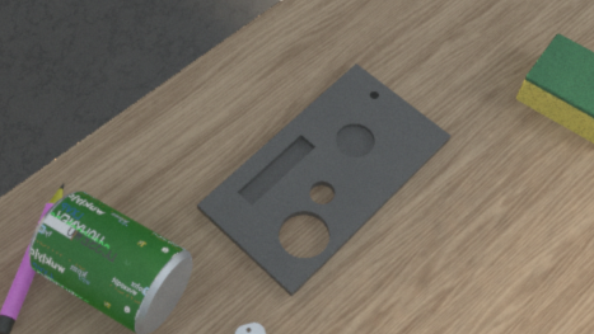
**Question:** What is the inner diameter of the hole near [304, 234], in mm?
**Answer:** About 43 millimeters

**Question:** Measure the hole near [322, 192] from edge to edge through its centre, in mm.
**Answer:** About 22 millimeters

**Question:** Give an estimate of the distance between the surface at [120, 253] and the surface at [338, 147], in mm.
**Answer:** About 227 millimeters

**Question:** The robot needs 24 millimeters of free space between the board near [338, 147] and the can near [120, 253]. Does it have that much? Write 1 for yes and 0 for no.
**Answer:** 1

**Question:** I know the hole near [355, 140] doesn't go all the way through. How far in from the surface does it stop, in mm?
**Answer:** About 5 millimeters

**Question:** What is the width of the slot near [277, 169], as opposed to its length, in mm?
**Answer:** About 18 millimeters

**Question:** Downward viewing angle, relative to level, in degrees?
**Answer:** About 62 deg

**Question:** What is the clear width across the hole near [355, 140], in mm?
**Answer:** About 35 millimeters

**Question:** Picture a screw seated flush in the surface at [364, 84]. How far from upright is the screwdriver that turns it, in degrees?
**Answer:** About 0 deg

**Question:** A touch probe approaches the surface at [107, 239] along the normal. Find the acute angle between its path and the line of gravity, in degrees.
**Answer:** About 8 deg

